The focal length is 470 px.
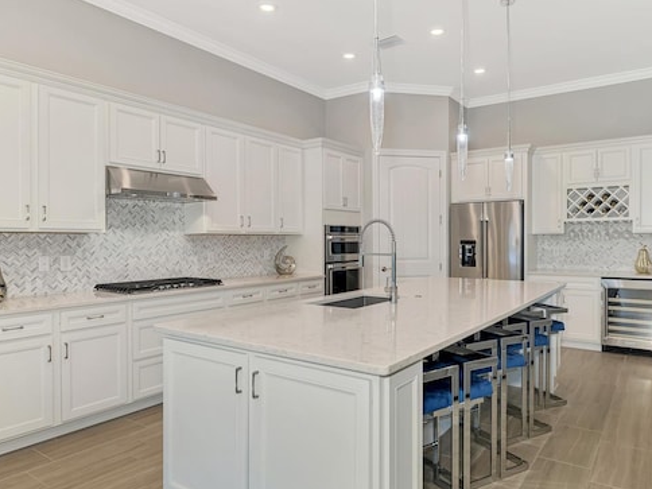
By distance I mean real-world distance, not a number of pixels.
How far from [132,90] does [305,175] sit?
194 cm

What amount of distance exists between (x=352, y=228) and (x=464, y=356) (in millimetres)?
3407

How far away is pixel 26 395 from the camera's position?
3020 millimetres

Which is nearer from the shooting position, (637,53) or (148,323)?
(148,323)

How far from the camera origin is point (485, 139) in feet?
20.5

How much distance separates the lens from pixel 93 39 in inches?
151

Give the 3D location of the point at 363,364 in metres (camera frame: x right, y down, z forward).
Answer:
(0.13, 0.40, 1.56)

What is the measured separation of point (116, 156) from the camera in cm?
365

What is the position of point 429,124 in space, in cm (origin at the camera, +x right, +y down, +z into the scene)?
(133, -154, 592)

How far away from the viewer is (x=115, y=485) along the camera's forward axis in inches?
102

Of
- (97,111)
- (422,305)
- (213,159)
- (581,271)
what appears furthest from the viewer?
(581,271)

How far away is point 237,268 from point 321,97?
2608 millimetres

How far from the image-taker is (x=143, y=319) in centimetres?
362

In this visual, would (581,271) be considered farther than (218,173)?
Yes

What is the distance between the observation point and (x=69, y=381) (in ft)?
10.5

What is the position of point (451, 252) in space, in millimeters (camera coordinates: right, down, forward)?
(1598, 101, 5811)

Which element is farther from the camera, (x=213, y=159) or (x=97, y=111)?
(x=213, y=159)

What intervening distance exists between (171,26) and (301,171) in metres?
1.88

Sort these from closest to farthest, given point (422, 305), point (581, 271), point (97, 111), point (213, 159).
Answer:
1. point (422, 305)
2. point (97, 111)
3. point (213, 159)
4. point (581, 271)

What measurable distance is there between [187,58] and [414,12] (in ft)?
7.06

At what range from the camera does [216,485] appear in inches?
81.6

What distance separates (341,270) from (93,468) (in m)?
3.20

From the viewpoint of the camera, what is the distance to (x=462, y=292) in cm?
333
